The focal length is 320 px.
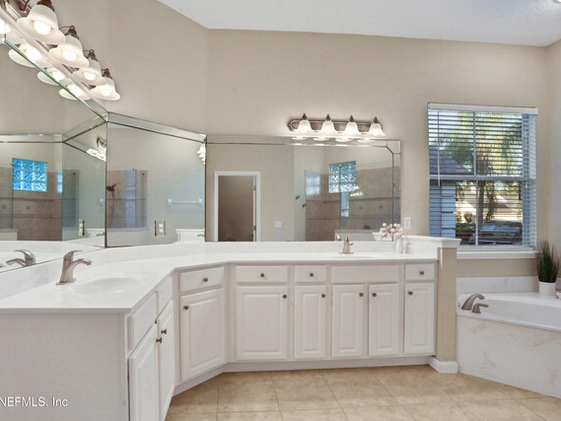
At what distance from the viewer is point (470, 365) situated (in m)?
2.43

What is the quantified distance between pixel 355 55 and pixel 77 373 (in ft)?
10.1

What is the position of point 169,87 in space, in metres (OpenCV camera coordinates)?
(-0.90, -1.00, 2.58)

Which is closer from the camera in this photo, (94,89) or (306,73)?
(94,89)

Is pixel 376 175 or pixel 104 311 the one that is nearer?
pixel 104 311

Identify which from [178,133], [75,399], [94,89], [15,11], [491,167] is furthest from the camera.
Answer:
[491,167]

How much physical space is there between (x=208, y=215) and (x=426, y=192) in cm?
204

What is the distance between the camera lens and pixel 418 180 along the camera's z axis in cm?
306

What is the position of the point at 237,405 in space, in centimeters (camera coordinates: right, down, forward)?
(-27, 121, 198)

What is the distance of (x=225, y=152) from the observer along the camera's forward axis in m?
2.78

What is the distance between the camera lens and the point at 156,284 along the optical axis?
1537 millimetres

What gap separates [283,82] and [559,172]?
2.72m

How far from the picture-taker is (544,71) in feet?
10.5

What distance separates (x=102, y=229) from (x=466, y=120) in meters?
3.32

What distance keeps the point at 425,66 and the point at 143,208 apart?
9.31ft

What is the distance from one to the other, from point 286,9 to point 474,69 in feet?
6.29

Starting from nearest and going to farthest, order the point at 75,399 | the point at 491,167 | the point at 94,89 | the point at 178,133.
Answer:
the point at 75,399 < the point at 94,89 < the point at 178,133 < the point at 491,167

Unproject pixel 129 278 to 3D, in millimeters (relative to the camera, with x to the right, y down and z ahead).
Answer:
(-800, 360, 1682)

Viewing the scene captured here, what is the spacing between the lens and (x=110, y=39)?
2.29m

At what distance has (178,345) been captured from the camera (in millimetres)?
2005

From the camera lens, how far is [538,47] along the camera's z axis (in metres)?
3.18

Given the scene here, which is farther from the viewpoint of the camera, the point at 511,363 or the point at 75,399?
the point at 511,363

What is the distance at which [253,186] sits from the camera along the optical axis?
281cm
